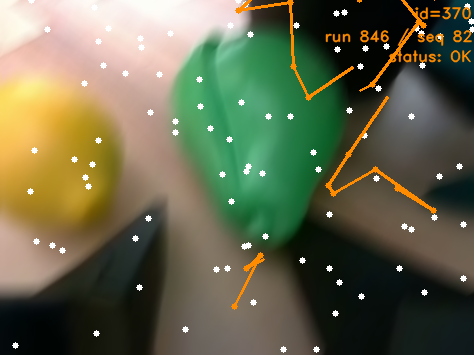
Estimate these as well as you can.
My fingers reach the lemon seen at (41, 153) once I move 1.9 inches left, 1.0 inches up and 0.4 inches back.
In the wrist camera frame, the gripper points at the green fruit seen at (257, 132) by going up.
